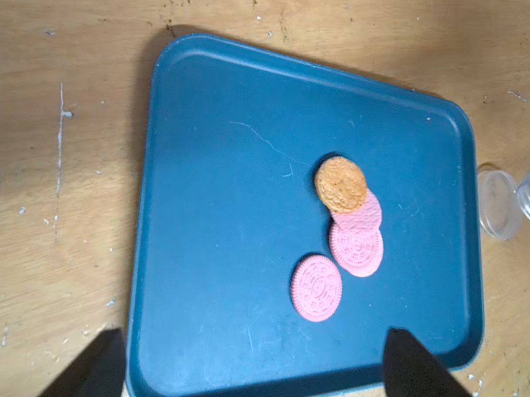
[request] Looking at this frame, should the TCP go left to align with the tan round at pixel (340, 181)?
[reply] no
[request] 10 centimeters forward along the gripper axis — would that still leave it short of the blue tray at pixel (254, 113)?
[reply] yes
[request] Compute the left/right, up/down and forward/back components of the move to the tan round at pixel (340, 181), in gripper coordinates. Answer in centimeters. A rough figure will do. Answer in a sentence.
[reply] In the gripper's own frame, the offset from the fingertips to the tan round at pixel (340, 181) is 7 centimeters to the right, 5 centimeters down and 16 centimeters forward.
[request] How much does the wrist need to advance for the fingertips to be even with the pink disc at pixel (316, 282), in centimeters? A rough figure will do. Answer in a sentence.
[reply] The gripper's remaining advance to be level with the pink disc at pixel (316, 282) is 12 centimeters.
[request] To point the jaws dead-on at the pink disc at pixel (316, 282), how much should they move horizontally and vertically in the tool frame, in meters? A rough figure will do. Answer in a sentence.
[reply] The alignment correction needed for the pink disc at pixel (316, 282) in gripper coordinates is 0.05 meters to the right and 0.10 meters down.
